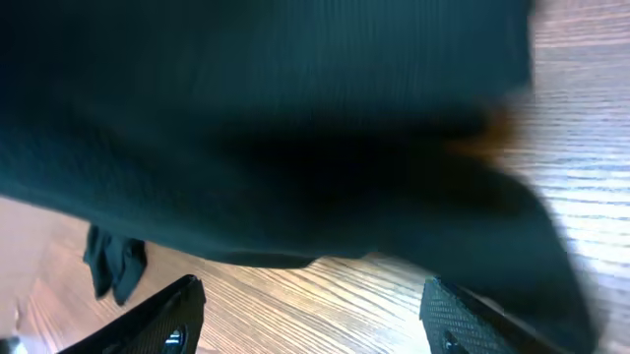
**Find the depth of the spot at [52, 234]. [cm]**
Maybe 83.3 cm.

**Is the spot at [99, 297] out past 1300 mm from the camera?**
no

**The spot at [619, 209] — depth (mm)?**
About 222 mm.

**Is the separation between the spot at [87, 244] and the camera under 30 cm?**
no

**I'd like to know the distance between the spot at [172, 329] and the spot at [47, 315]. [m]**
approx 0.904 m

